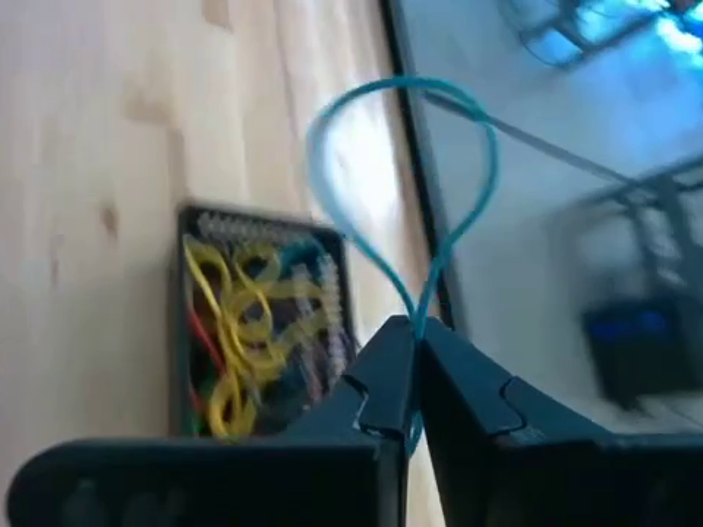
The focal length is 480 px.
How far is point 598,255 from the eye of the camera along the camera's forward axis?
9.169 ft

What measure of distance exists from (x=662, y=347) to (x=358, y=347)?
7.973 feet

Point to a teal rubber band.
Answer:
[418, 85]

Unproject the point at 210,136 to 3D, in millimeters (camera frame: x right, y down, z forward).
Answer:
(-98, -88, 338)

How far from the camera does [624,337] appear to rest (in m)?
2.300

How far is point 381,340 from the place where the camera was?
9.0 centimetres

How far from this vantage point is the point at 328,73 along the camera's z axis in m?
0.436

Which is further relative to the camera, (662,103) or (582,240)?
(662,103)

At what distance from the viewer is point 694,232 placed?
2.484 meters

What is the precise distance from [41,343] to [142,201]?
0.317 feet

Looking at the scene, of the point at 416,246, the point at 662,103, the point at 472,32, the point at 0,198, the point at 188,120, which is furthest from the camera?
the point at 662,103

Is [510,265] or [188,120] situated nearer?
[188,120]

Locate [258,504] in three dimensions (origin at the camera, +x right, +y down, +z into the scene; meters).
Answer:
(-0.007, 0.018, 0.036)

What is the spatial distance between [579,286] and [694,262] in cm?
59.4

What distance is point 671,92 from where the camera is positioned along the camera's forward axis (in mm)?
4205

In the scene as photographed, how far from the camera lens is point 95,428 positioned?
249 millimetres

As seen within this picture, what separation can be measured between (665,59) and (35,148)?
16.919ft

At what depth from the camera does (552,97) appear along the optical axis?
302.0 centimetres
